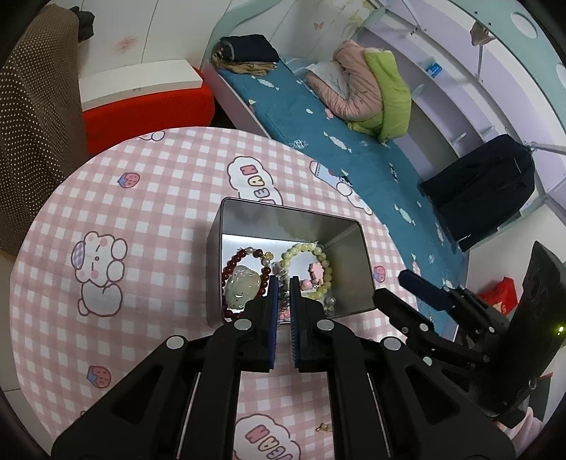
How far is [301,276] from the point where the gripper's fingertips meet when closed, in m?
0.11

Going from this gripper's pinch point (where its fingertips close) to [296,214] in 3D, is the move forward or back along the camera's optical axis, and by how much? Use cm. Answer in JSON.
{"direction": "forward", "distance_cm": 6.2}

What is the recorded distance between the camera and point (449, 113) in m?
1.03

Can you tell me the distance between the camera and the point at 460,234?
3.542 ft

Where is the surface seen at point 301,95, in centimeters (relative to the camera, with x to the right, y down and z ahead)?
(10.4, -75.4, 107.4)

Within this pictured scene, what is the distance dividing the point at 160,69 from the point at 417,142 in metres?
1.75

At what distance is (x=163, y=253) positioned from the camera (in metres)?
0.18

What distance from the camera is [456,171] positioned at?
1.01m

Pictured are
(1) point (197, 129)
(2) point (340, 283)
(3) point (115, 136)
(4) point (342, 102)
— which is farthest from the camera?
(4) point (342, 102)

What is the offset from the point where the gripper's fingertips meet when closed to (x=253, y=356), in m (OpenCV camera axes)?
(-0.010, 0.010, -0.064)

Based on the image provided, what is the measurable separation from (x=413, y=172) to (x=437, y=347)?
159.5cm

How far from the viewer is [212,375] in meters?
0.05

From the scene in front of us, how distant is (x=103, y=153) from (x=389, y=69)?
1418 mm

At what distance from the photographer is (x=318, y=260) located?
0.25 m

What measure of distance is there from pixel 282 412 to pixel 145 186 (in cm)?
27.1

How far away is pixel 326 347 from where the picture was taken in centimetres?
7.2

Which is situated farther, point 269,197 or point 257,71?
point 257,71

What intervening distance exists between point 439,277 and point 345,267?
103.0 cm

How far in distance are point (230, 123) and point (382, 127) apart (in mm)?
874

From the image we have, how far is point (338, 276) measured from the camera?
0.23m

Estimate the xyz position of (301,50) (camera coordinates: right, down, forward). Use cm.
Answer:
(13.3, -131.6, 120.9)

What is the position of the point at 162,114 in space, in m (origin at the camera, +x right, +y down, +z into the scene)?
(-0.559, -0.525, 0.795)

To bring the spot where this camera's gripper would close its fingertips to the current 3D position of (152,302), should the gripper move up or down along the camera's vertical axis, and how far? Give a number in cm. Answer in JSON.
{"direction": "down", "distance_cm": 3.0}

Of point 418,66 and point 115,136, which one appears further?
point 418,66

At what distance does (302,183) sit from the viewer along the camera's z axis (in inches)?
12.00

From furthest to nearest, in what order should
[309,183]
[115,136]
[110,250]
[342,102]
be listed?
1. [342,102]
2. [115,136]
3. [309,183]
4. [110,250]

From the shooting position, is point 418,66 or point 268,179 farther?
point 418,66
